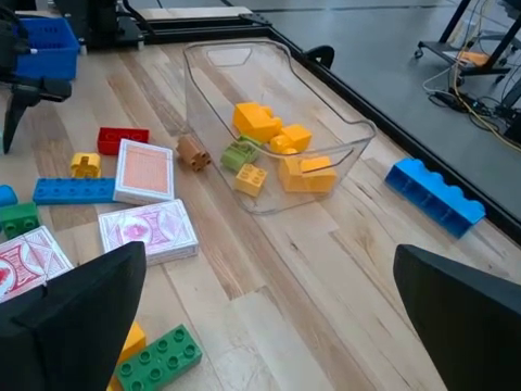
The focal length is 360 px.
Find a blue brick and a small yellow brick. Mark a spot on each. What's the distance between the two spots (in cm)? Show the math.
Blue brick: pixel (454, 211), depth ≈ 46.3 cm
Small yellow brick: pixel (250, 179), depth ≈ 41.7 cm
Difference across the image ≈ 27.3 cm
Depth difference = 46.3 - 41.7 = 4.6 cm
Straight-line distance = √(difference across the image² + depth difference²) = √(27.3² + 4.6²) = 27.7 cm
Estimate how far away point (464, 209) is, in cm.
46.3
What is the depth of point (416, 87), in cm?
290.7
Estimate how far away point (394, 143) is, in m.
0.603
